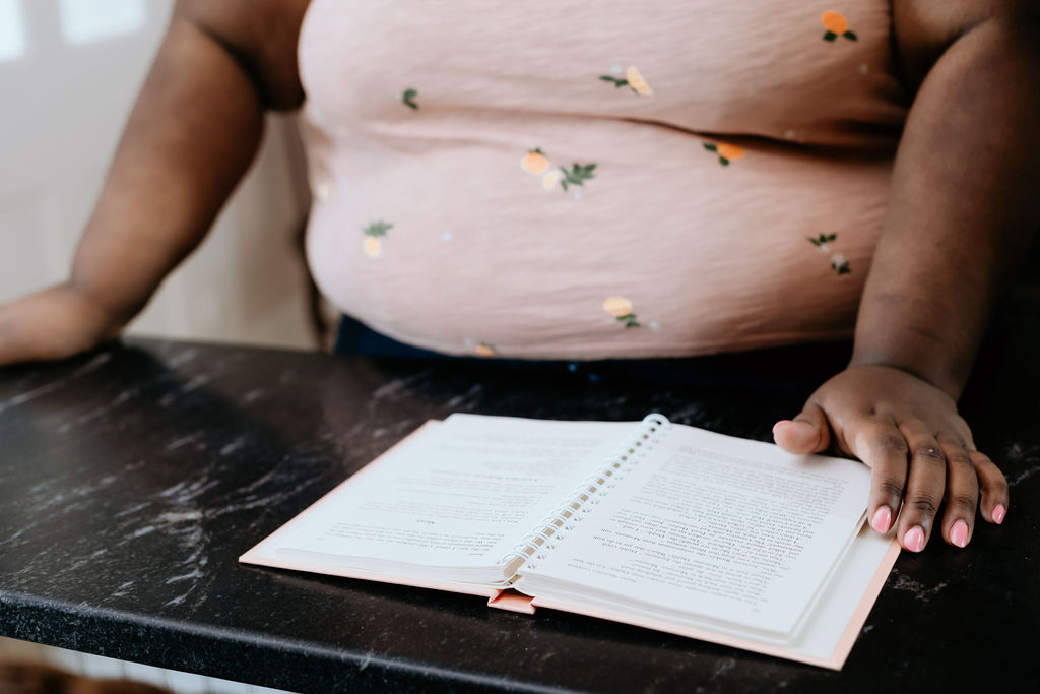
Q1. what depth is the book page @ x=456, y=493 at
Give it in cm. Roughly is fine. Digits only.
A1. 72

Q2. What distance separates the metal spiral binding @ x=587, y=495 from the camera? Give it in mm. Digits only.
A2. 690

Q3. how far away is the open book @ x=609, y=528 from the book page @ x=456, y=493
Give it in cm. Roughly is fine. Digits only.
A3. 9

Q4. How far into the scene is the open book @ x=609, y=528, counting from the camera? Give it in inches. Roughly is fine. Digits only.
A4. 26

